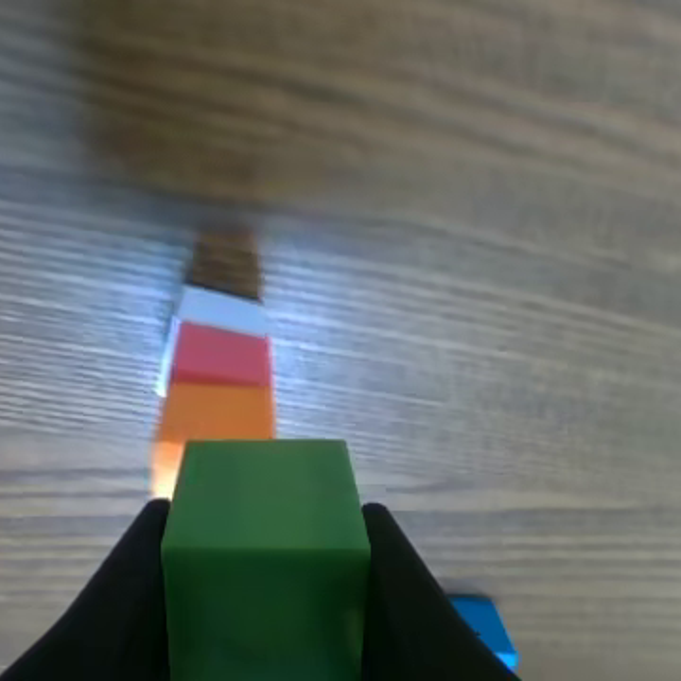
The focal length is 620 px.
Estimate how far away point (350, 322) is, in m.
0.202
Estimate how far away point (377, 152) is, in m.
0.180
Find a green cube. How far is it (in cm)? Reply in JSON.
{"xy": [267, 545], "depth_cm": 8.4}
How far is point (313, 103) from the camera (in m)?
0.174
